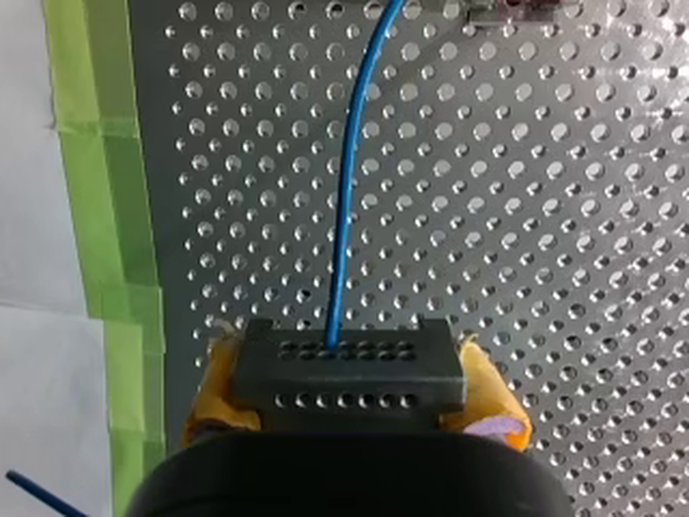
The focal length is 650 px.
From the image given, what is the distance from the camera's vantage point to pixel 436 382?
113mm

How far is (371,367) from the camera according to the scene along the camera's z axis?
116mm

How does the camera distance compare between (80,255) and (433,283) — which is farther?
(80,255)

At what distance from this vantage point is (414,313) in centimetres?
39.0

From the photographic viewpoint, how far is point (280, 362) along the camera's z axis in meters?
0.118

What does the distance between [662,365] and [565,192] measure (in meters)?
0.120

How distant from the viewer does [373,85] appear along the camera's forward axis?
0.350 meters

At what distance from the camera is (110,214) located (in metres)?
0.395

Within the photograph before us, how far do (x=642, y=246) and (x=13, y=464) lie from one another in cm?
45.6

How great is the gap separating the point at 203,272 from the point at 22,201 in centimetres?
12.0

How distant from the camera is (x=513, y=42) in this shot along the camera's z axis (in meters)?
0.336

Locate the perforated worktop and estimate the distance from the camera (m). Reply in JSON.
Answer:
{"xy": [629, 324], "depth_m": 0.374}

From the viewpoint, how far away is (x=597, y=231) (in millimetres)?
360

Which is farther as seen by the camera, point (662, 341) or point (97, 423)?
point (97, 423)

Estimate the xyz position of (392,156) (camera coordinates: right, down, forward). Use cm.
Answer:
(2.7, -5.7, 36.2)

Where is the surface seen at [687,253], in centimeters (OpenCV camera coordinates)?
(18.7, -0.3, 35.7)

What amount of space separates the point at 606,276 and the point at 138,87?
28.4 cm

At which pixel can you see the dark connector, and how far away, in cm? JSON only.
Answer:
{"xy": [347, 373], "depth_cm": 11.4}

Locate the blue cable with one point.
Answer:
(343, 216)

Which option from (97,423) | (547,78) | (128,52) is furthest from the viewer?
(97,423)
